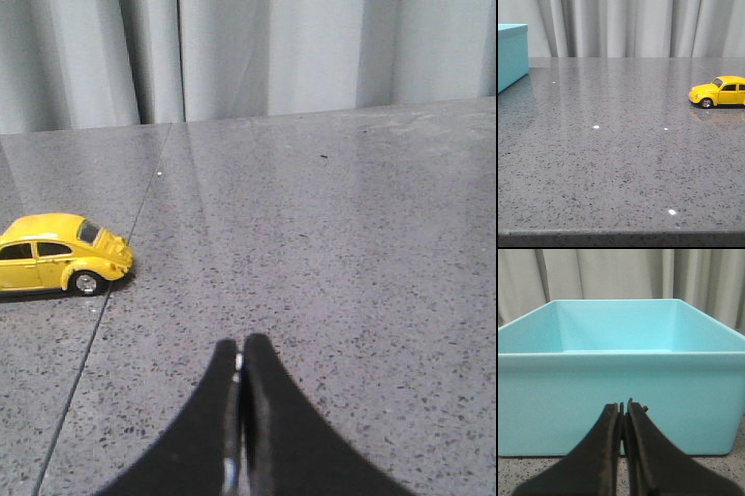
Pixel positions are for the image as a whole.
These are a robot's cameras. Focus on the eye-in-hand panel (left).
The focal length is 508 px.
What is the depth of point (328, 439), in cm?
7.3
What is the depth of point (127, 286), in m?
0.310
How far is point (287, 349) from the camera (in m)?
0.246
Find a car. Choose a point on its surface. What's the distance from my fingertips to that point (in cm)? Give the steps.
Where the fingertips would meet: pixel (252, 375), depth ≈ 11.7 cm
Car: pixel (40, 260), depth ≈ 29.3 cm
Ahead = object depth − fingertip depth = 29.3 − 11.7 = 17.6 cm
Right of the fingertips ≈ -11.6 cm
Down from the fingertips ≈ -1.8 cm
Distance = √(ahead² + right² + down²) = √(17.6² + (-11.6)² + (-1.8)²) = 21.2 cm
